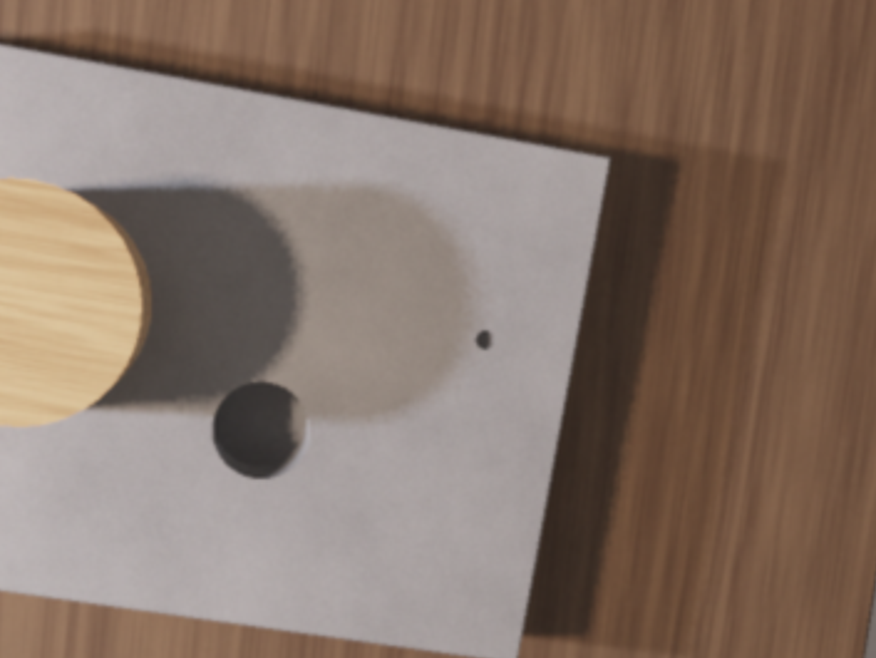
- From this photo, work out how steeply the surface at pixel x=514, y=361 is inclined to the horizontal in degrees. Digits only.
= 0
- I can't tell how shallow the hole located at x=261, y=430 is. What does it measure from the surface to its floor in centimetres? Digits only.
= 3
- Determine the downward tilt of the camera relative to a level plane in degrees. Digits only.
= 81
